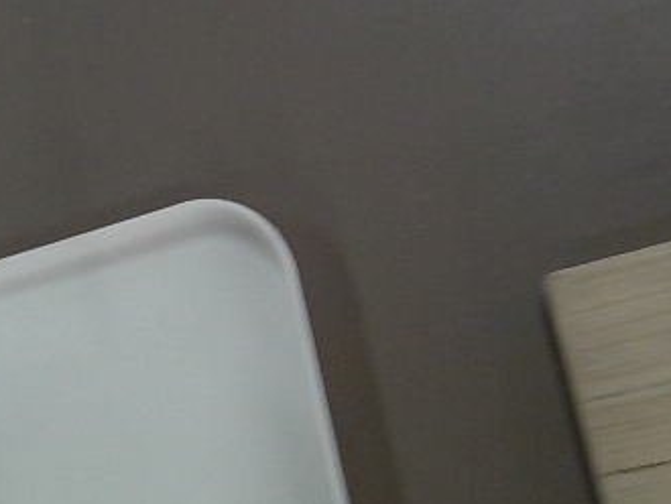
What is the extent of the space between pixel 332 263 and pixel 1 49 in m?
0.161

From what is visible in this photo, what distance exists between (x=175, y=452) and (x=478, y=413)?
109 millimetres

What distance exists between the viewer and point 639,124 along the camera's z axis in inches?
12.60

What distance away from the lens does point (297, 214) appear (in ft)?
1.113

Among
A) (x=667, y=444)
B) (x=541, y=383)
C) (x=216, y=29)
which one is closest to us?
(x=667, y=444)

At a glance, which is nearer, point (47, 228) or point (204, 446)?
point (204, 446)

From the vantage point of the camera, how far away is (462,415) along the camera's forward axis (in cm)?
32.4

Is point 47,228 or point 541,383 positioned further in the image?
point 47,228

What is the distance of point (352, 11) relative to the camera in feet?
1.123

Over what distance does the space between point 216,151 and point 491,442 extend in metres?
0.141

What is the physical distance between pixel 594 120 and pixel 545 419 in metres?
0.102

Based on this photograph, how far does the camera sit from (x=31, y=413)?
0.352 meters

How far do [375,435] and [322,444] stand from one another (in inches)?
0.74

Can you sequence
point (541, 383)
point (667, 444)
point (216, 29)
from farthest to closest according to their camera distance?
1. point (216, 29)
2. point (541, 383)
3. point (667, 444)

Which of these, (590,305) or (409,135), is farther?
(409,135)

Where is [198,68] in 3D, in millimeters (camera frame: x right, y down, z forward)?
(-51, -69, 348)

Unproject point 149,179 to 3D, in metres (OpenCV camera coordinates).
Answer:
(-0.070, -0.027, 0.349)

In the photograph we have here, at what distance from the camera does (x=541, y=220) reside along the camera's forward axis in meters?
0.325

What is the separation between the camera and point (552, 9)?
0.329 meters

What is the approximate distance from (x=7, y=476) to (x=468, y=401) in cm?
17.7

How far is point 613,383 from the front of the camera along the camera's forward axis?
30.2 centimetres

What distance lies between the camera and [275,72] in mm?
343

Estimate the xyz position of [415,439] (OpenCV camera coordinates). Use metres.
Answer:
(0.027, 0.065, 0.327)
